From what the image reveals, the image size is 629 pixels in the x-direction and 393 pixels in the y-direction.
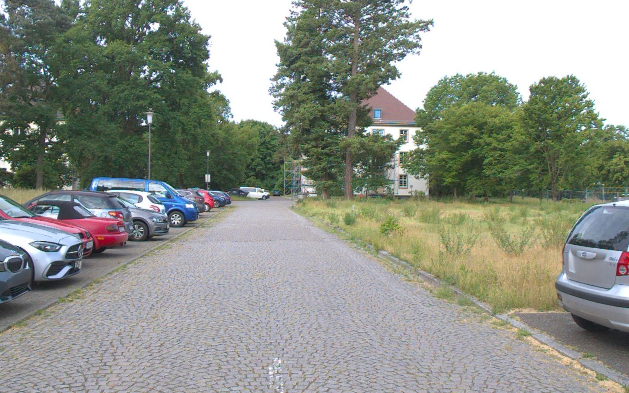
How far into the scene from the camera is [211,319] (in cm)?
771

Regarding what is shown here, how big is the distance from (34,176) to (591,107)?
57286 mm

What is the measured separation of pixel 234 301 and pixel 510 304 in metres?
3.76

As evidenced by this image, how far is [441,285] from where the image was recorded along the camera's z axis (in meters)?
11.5

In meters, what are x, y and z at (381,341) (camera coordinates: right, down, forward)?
(0.69, 1.42, 6.80)

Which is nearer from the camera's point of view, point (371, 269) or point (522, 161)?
point (371, 269)

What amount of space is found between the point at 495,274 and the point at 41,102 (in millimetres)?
62713

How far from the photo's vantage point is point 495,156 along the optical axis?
69360 mm

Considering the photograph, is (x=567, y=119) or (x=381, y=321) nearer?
(x=381, y=321)

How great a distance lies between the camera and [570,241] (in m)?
7.54

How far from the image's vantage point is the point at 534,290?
9.27 m

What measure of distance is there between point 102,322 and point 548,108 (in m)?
56.1

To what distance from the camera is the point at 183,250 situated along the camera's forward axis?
17.0 m

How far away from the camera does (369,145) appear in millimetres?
64507

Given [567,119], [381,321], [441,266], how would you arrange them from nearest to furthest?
[381,321] → [441,266] → [567,119]

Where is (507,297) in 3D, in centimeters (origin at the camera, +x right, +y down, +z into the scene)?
(268, 133, 925)

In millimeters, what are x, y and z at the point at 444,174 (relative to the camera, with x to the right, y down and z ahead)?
(14747, -2381, 74915)

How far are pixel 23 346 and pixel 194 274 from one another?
5296mm

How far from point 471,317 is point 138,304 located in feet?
14.5

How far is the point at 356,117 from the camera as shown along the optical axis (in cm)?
7071

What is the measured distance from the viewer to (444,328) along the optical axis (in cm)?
751

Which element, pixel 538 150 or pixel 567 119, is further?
pixel 538 150

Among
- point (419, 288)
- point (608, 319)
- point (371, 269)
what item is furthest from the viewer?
point (371, 269)
